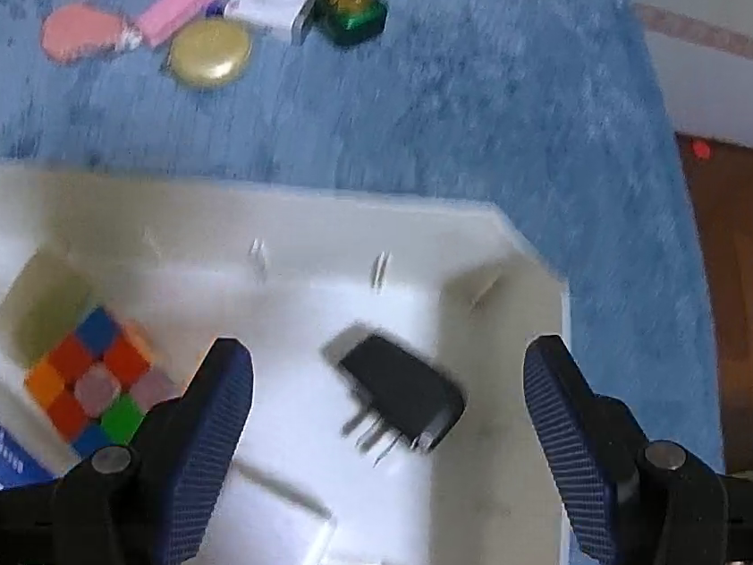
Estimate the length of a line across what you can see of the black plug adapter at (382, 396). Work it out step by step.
Real span ≈ 5.5 cm
Opposite edges: (339, 366), (442, 438)
Span in the image = sqrt((442 - 339)^2 + (438 - 366)^2) = 126 px
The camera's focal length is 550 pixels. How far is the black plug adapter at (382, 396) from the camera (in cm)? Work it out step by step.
Depth = focal length * real span / span in the image = 550 * 5.5 / 126 = 24.0 cm
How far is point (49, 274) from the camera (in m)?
0.223
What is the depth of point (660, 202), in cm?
31.7
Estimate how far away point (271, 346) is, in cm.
25.6
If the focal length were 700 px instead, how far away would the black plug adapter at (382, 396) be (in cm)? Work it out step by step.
Depth = focal length * real span / span in the image = 700 * 5.5 / 126 = 30.6 cm
